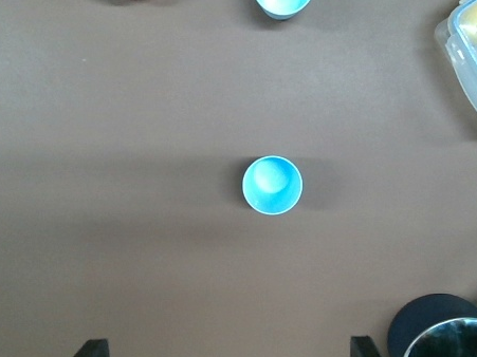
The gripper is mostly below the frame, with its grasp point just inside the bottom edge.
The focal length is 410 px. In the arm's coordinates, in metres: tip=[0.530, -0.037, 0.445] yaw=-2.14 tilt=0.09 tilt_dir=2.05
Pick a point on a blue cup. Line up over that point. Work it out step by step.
Blue cup: pixel (273, 182)
Spot straight below the gripper: (262, 175)
Error right in the picture: about 0.016 m
Error up in the picture: about -0.010 m
Picture right, in the arm's axes = (cos(yaw), sin(yaw)) = (cos(-2.14), sin(-2.14)) = (-0.539, -0.842)
Picture up, in the arm's axes = (-sin(yaw), cos(yaw)) = (0.842, -0.539)
Move = error right * picture right + error up * picture up = 0.016 * (-0.539, -0.842) + (-0.010) * (0.842, -0.539) = (-0.017, -0.008) m
Goal = tip + move = (0.530, -0.037) + (-0.017, -0.008) = (0.513, -0.045) m
Length of the move = sqrt((-0.017)^2 + (-0.008)^2) = 0.019 m
Already lined up (within 0.02 m)? 0.019 < 0.02, so yes
